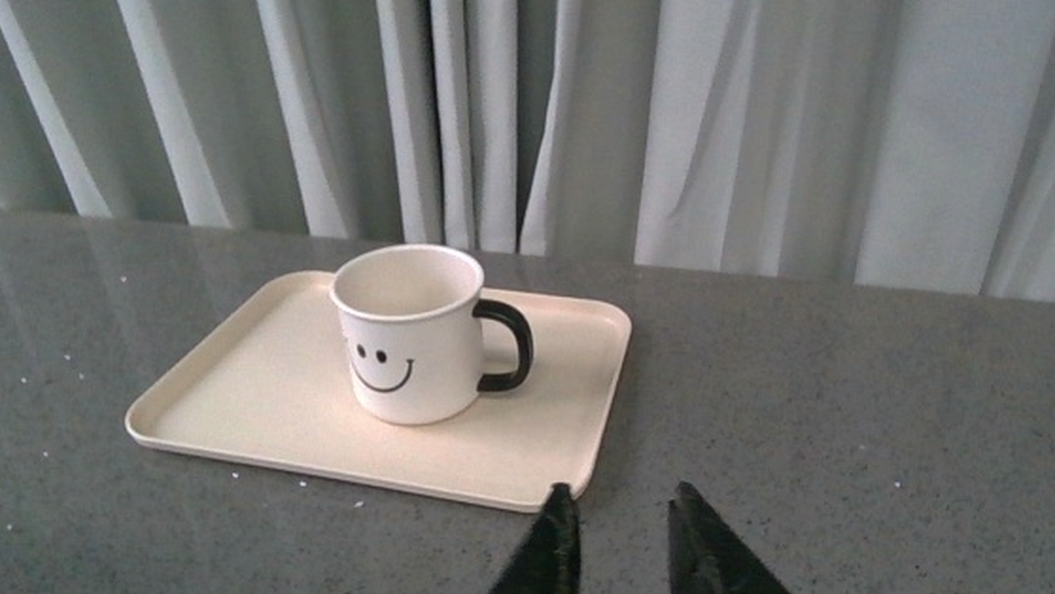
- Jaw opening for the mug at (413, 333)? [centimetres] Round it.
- About 11 centimetres.
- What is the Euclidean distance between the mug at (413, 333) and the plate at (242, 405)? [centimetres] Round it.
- Somewhere around 16 centimetres.
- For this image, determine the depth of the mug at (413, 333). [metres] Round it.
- 0.44 metres or so.
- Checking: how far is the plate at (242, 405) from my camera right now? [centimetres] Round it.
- I'd estimate 51 centimetres.
